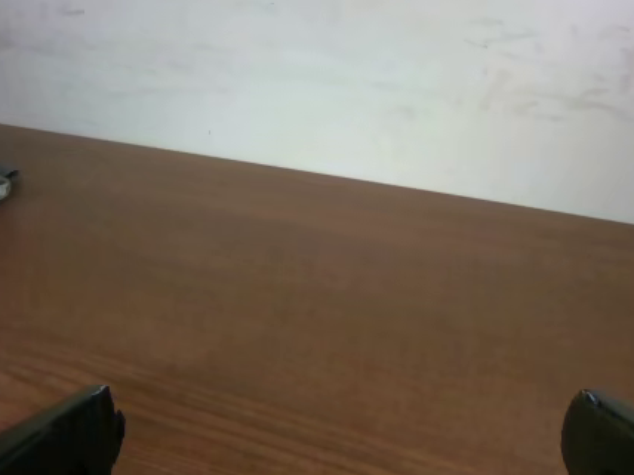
From where the camera sits, does the spot at <239, 222> lie nearer than the spot at <254, 295>? True or false? False
For my depth test, please say which of the spot at <282, 404> and the spot at <179, 181> is the farther object. Answer in a sentence. The more distant is the spot at <179, 181>.
Report the point-to-point distance between the spot at <254, 295> and the spot at <356, 52>. (Unit: inches) Answer in a sentence. My estimate is 12.7 inches.
Which is further into the scene, the spot at <135, 144> or the spot at <252, 289>? Answer in a sentence. The spot at <135, 144> is the farther one.
